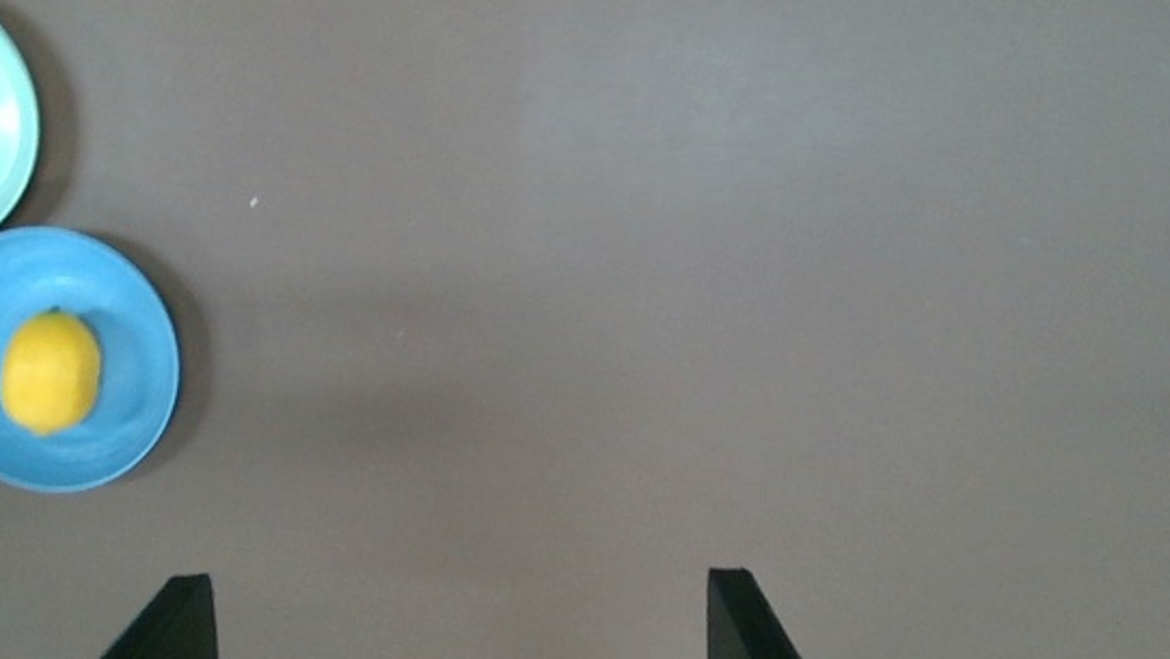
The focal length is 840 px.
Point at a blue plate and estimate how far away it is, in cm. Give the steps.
Pixel: (24, 273)
Edge pixels: (47, 227), (47, 491)
Size in the image = 491 - 227 = 264 px
Real size: about 19.8 cm
Distance from the camera = focal length * real size / size in the image = 840 * 19.8 / 264 = 63.0 cm
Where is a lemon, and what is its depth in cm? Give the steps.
Pixel: (48, 385)
Edge pixels: (50, 312), (50, 433)
Size in the image = 433 - 312 = 121 px
Real size: about 8.6 cm
Distance from the camera = focal length * real size / size in the image = 840 * 8.6 / 121 = 59.7 cm
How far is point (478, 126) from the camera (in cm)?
59.6
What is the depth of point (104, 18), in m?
0.598
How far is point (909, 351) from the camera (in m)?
0.603
